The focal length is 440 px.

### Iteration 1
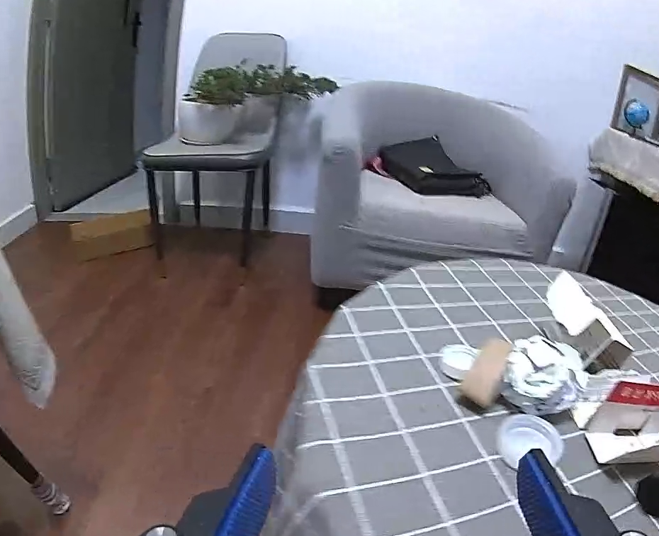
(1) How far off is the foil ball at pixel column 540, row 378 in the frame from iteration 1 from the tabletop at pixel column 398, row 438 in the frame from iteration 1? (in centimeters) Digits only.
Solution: 10
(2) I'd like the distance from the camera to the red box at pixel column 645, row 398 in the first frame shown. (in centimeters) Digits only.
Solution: 22

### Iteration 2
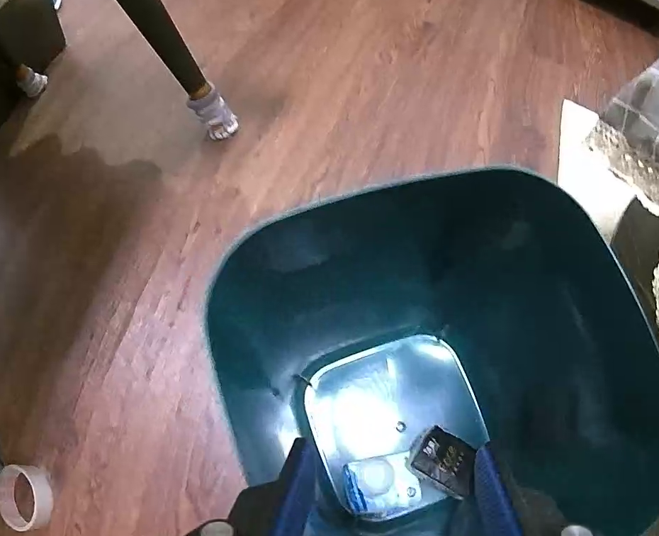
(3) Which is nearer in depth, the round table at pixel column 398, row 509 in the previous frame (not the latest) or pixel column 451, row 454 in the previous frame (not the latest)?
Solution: round table at pixel column 398, row 509 in the previous frame (not the latest)
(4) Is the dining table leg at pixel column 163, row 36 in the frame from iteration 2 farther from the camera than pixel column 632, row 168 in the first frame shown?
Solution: No

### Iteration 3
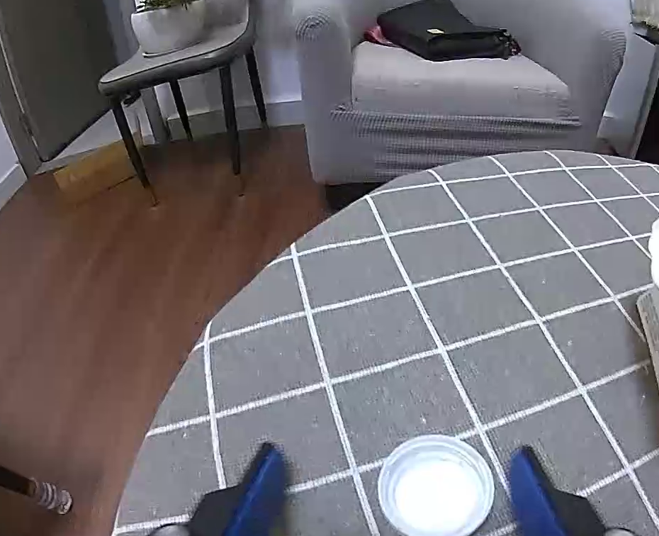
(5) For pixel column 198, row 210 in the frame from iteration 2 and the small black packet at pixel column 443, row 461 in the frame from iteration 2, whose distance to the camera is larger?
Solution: pixel column 198, row 210 in the frame from iteration 2
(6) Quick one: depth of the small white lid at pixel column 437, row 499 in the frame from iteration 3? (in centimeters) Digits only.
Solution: 10
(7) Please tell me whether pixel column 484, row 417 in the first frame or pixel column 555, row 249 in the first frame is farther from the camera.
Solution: pixel column 555, row 249 in the first frame
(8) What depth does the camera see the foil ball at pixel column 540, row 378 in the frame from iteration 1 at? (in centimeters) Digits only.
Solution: 24
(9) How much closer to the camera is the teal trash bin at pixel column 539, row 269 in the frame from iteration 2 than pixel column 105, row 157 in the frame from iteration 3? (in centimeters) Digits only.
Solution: 116
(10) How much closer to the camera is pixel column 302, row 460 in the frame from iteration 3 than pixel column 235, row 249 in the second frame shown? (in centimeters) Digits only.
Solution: 10
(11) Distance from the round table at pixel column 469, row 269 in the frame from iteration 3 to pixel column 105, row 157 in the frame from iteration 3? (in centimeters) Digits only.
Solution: 162
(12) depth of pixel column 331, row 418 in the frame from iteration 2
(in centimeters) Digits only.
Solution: 45
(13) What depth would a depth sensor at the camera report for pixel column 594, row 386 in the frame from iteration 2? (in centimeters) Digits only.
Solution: 25
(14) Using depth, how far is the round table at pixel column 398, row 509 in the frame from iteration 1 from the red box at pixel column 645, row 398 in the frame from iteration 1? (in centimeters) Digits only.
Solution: 18
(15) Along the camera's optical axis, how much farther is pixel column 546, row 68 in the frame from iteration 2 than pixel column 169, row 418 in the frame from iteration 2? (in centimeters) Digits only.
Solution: 23
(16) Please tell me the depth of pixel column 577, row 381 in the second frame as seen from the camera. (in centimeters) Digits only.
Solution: 26
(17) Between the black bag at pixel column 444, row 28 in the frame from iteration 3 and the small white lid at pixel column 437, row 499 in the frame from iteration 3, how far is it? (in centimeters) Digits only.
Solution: 113
